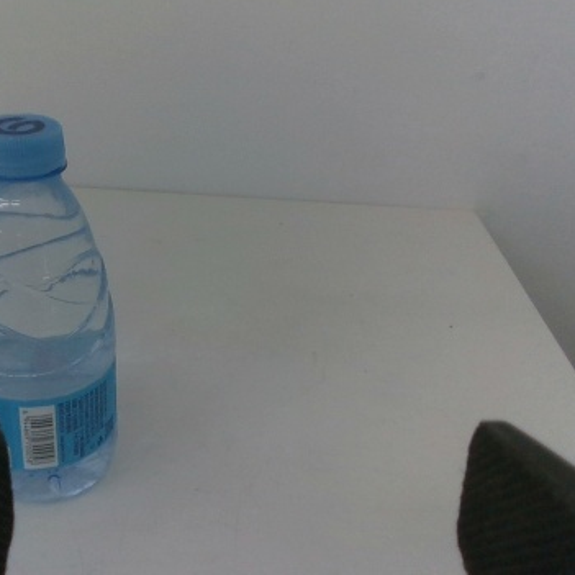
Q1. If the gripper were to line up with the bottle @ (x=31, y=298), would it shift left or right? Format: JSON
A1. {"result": "left"}

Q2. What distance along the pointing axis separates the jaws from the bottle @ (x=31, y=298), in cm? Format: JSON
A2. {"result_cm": 16.4}

